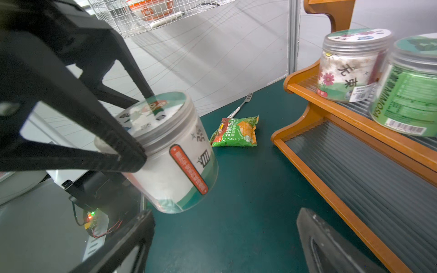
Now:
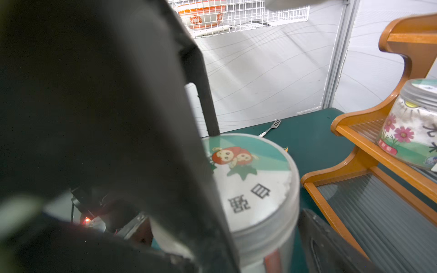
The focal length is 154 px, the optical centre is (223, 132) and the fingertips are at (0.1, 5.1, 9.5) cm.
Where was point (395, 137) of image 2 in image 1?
[324, 82]
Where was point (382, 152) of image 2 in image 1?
[319, 98]
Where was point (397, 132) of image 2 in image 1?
[324, 78]
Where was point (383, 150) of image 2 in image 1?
[320, 96]
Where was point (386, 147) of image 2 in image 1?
[320, 92]
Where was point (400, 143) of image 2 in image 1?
[327, 87]
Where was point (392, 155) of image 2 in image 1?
[325, 97]
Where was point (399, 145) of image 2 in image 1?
[327, 88]
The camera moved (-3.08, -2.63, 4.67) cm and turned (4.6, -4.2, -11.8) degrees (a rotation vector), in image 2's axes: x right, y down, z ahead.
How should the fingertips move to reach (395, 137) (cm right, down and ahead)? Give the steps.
Match in image 1: (324, 82)
Lens distortion: small
With the camera's turn undone = (324, 82) rotated by (-4.6, 4.2, 11.8) degrees = (346, 116)
Disparity in x = 346 - 395 = -49 px
Pixels from centre = 346 - 223 = 123 px
Depth = (focal length · move right - pixels from centre · move ahead) / disparity = (154 · (-3.08) - 123 · 4.67) / (-49) = (-474.32 - 574.41) / (-49) = -1048.73 / (-49) = 21.4 cm
Right of the camera = (x - centre x) · depth / focal length = (395 - 223) · 21.4 / 154 = 23.9 cm
Down from the camera = (y - centre y) · depth / focal length = (137 - 132) · 21.4 / 154 = 0.7 cm
From the fingertips = (right, down, depth) - fingertips = (23.9, 0.7, 21.4) - (0.1, 5.1, 9.5) = (23.8, -4.4, 11.9) cm
Between the fingers? no
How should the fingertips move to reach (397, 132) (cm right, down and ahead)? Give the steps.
Match in image 1: (324, 78)
Lens distortion: small
With the camera's turn undone = (324, 78) rotated by (-4.6, 4.2, 11.8) degrees = (347, 112)
Disparity in x = 347 - 397 = -50 px
Pixels from centre = 347 - 223 = 124 px
Depth = (focal length · move right - pixels from centre · move ahead) / disparity = (154 · (-3.08) - 124 · 4.67) / (-50) = (-474.32 - 579.08) / (-50) = -1053.4 / (-50) = 21.1 cm
Right of the camera ≈ 24.0 cm
Down from the camera ≈ 0.0 cm
From the fingertips = (right, down, depth) - fingertips = (24.0, 0.0, 21.1) - (0.1, 5.1, 9.5) = (23.9, -5.1, 11.6) cm
Between the fingers? no
